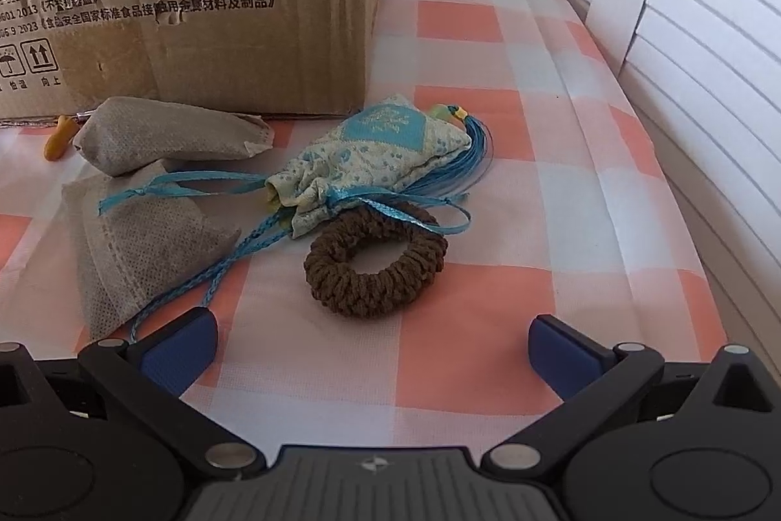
Down or up in the picture: which way must the brown scrunchie go to end up at the cardboard box at <255, 36>? Return JSON.

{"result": "up"}

Would you say the brown scrunchie is wider than 9 centimeters? Return JSON.

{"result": false}

In this photo, which way must the grey cloth at <130, 133> travel vertically to reach the cardboard box at <255, 36>: up or down? Return JSON.

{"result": "up"}

